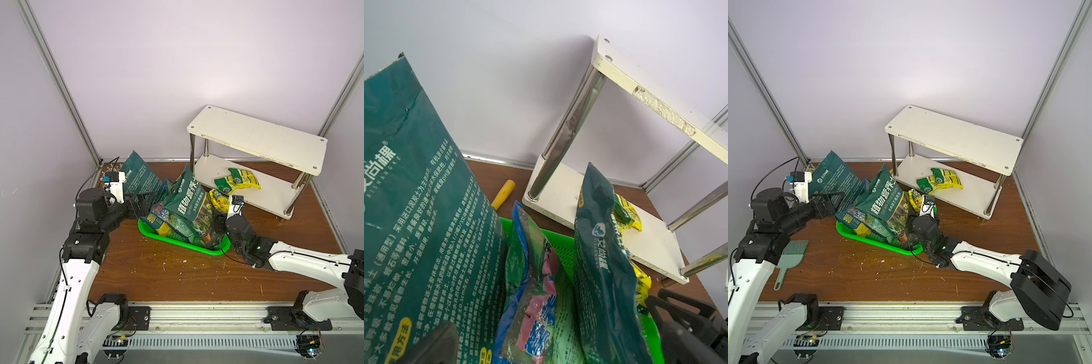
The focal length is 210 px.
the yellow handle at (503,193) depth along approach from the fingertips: 390 mm
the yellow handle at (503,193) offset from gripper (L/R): Left by 122 mm
